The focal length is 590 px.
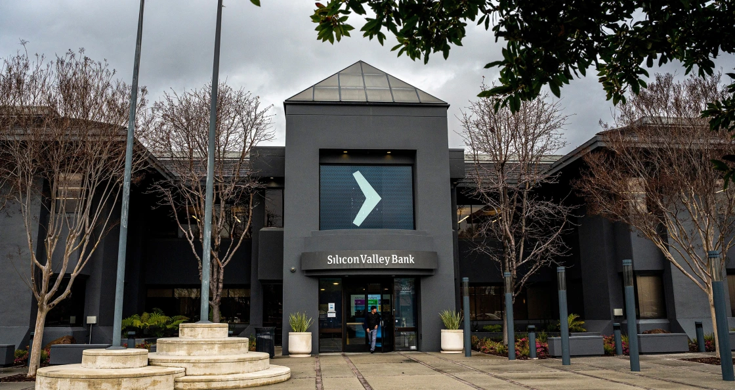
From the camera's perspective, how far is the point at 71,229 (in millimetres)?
18234

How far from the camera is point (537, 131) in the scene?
22688mm

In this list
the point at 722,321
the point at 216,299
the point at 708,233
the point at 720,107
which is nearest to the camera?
the point at 720,107

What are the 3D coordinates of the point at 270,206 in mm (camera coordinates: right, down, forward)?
(-4060, 482, 24766)

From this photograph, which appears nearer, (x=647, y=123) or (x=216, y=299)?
(x=647, y=123)

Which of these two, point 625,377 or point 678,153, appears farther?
point 678,153

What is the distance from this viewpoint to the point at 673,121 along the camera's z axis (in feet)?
59.9

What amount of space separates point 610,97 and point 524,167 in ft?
48.5

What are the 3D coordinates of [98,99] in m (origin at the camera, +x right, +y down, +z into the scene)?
(-7.79, -2.77, 17.11)

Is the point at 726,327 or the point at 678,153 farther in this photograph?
the point at 678,153

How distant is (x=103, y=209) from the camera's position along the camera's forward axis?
2244 centimetres

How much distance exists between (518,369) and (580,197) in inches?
502

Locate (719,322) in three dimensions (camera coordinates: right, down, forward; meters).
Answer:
(7.68, 2.77, 12.88)

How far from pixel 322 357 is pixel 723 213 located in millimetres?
13756

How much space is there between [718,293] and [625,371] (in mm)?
3093

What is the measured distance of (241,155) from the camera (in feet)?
76.0

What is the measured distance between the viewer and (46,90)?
16641 millimetres

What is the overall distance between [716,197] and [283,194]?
52.2 feet

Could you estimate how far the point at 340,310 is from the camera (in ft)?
71.2

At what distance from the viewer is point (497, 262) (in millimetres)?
27719

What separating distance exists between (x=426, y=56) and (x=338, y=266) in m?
14.6

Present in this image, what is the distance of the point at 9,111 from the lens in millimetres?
16406

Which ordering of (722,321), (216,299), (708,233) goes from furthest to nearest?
(216,299)
(708,233)
(722,321)
